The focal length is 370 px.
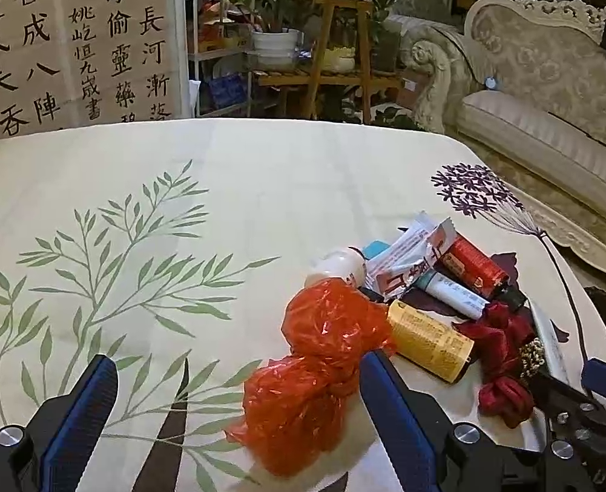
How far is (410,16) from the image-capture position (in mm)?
2730

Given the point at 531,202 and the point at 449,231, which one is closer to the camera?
the point at 449,231

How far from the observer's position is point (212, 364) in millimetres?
167

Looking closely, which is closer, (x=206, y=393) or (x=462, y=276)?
(x=206, y=393)

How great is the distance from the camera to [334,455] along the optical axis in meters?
0.139

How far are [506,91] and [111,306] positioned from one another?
2.144m

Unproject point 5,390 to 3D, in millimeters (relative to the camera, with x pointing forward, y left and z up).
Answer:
(129, 143, -72)

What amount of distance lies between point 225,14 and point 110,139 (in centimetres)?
135.7

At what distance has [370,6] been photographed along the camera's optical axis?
1028mm

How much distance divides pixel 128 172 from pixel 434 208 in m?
0.268

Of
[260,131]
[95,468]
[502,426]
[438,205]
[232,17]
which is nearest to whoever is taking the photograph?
[95,468]

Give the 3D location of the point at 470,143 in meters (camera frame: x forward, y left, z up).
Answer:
(1.458, -0.738, 0.442)

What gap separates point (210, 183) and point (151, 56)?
78.1 cm

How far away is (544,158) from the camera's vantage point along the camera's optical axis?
48.21 inches

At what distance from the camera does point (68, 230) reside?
0.230 meters

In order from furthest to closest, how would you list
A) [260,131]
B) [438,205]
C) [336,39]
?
[336,39], [260,131], [438,205]

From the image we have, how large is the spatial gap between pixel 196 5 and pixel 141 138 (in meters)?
0.953

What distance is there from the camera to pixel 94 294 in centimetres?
18.9

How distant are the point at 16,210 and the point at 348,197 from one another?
0.917ft

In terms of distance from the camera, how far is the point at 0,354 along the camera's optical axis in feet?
0.468

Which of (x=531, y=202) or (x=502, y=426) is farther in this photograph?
(x=531, y=202)

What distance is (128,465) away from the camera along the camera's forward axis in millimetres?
121

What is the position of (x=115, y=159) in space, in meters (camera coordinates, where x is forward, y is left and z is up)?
(0.319, 0.177, 0.086)
